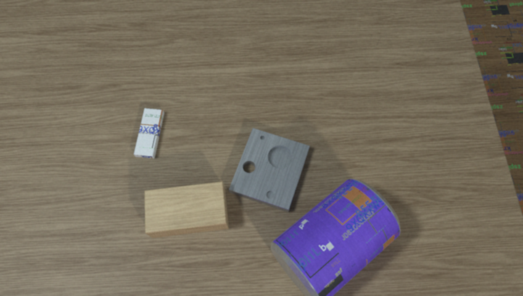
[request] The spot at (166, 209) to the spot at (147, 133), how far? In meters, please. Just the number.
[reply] 0.105
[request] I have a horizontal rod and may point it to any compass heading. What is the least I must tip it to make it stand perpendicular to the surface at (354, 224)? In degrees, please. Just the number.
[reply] 88
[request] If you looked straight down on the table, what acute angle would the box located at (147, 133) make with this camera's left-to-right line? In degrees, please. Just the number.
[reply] 84
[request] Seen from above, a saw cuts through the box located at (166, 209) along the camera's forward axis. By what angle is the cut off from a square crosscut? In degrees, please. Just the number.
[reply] 7
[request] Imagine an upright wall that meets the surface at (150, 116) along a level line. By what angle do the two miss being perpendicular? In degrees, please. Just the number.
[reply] 0
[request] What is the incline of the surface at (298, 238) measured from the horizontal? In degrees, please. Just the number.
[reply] 35
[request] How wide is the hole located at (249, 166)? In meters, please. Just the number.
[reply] 0.014
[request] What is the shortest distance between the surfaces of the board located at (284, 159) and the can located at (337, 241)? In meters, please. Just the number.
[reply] 0.023
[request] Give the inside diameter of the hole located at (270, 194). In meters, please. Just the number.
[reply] 0.009
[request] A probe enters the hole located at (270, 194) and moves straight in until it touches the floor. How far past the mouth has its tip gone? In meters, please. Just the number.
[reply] 0.004
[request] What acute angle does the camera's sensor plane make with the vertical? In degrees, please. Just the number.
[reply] 68
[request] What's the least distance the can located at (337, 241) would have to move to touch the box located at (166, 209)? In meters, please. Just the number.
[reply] 0.050
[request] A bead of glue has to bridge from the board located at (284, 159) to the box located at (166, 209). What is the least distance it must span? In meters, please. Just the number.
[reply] 0.004
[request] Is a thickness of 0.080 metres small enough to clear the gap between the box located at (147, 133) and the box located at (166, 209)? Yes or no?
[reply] No
